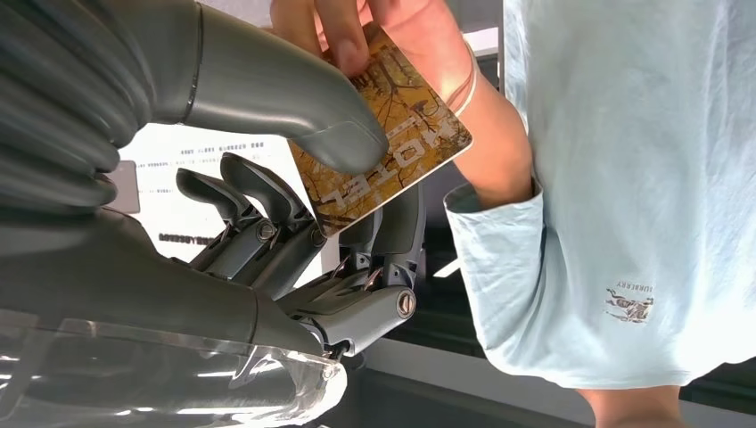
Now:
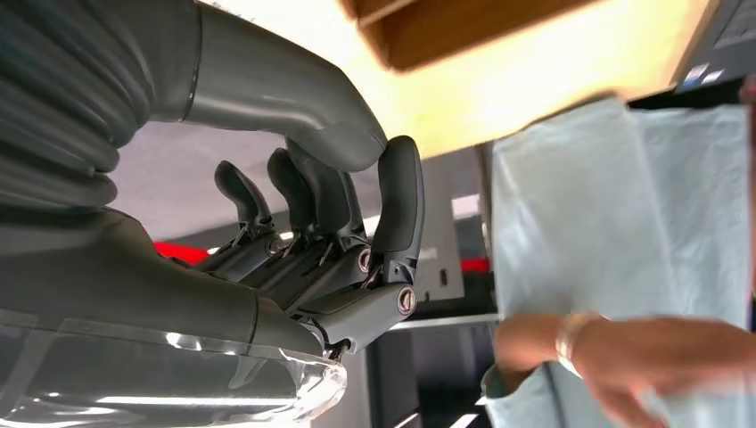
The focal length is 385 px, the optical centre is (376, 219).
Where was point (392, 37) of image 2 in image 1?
out of view
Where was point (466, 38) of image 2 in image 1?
out of view
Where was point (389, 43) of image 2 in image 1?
out of view
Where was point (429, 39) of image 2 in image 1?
out of view
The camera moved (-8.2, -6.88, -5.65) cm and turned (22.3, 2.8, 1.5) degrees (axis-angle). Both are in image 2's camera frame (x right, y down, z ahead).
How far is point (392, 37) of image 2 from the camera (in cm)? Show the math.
Same point in image 1: out of view, so can't triangulate
Estimated depth ~ 21.9 cm
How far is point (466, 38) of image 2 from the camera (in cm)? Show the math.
Same point in image 1: out of view, so can't triangulate
Estimated depth ~ 19.8 cm
